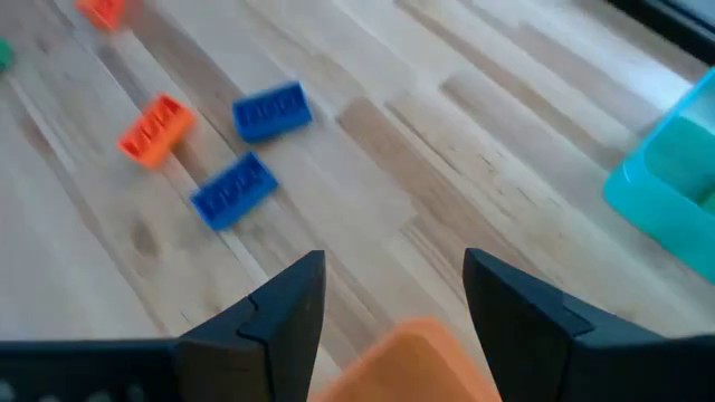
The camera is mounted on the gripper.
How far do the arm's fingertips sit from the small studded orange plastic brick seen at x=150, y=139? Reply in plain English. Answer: The separation between the fingertips and the small studded orange plastic brick seen at x=150, y=139 measures 311 mm.
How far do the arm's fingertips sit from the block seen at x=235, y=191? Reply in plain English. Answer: The separation between the fingertips and the block seen at x=235, y=191 measures 231 mm.
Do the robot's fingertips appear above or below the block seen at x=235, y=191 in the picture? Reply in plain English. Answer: In the picture, the robot's fingertips are below the block seen at x=235, y=191.
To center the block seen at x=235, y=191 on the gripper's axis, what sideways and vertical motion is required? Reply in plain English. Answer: The in-plane displacement from the gripper axis to the block seen at x=235, y=191 amounts to 120 mm left and 43 mm down.
